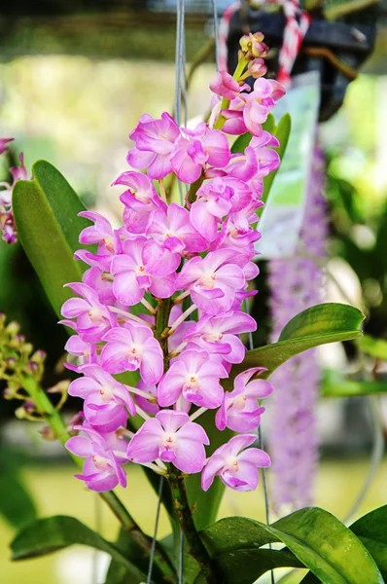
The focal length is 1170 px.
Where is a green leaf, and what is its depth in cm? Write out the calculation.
Pixel: (50, 229)
Endpoints: (38, 161), (59, 314)
Size in the image = √((59 − 38)² + (314 − 161)²) = 154 px
True size ≈ 7.7 cm
Distance from the camera = focal length × true size ÷ size in the image = 1170 × 7.7 ÷ 154 = 58.5 cm
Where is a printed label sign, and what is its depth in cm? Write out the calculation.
Pixel: (292, 170)
Endpoints: (272, 258), (311, 71)
Size in the image = √((311 − 272)² + (258 − 71)²) = 191 px
True size ≈ 12.0 cm
Distance from the camera = focal length × true size ÷ size in the image = 1170 × 12.0 ÷ 191 = 73.5 cm
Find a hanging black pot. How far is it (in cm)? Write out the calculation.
Pixel: (313, 53)
Endpoints: (229, 25), (360, 66)
Size in the image = √((360 − 229)² + (66 − 25)²) = 137 px
True size ≈ 9.3 cm
Distance from the camera = focal length × true size ÷ size in the image = 1170 × 9.3 ÷ 137 = 79.4 cm
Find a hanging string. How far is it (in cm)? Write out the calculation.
Pixel: (260, 434)
Endpoints: (246, 298), (267, 524)
Size in the image = √((267 − 246)² + (524 − 298)²) = 227 px
True size ≈ 10.6 cm
Distance from the camera = focal length × true size ÷ size in the image = 1170 × 10.6 ÷ 227 = 54.6 cm
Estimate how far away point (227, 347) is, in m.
0.477
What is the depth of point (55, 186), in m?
0.575
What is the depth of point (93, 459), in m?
0.503
